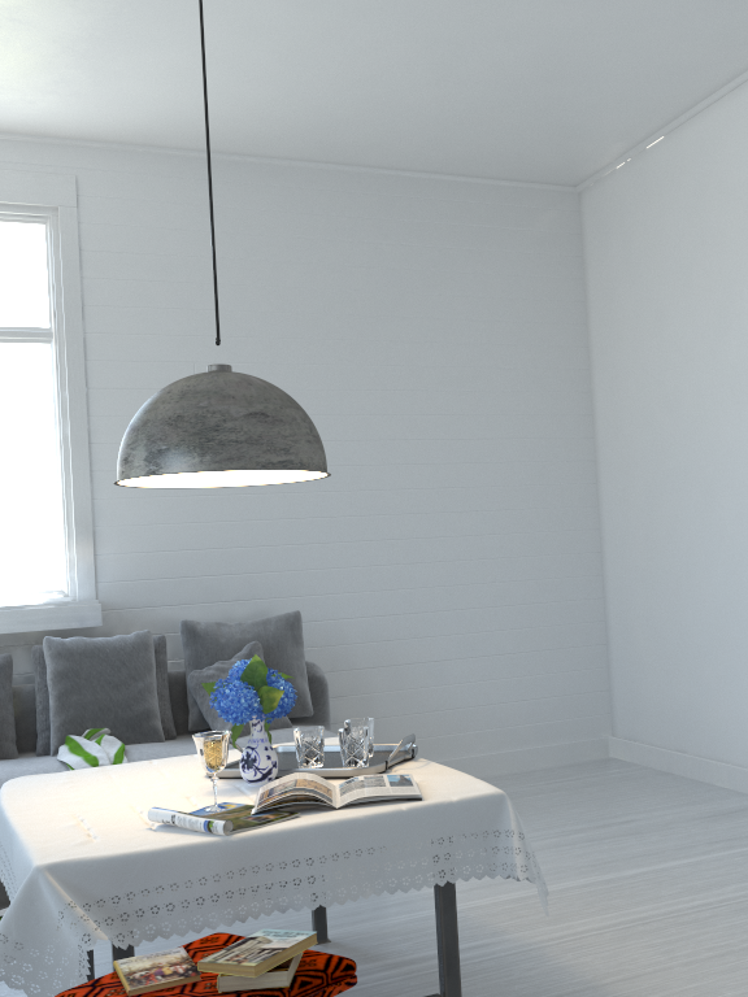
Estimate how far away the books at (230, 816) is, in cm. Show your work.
Opposite edges: (146, 815), (296, 815)
Real size ≈ 36.6 cm
Size in the image = 296 − 146 = 150 px
Focal length ≈ 1150 px
Distance from the camera = focal length × real size / size in the image = 1150 × 36.6 / 150 = 280.6 cm
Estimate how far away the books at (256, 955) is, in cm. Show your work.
Opposite edges: (197, 968), (316, 936)
Real size ≈ 23.2 cm
Size in the image = √((316 − 197)² + (968 − 936)²) = 123 px
Distance from the camera = focal length × real size / size in the image = 1150 × 23.2 / 123 = 216.9 cm
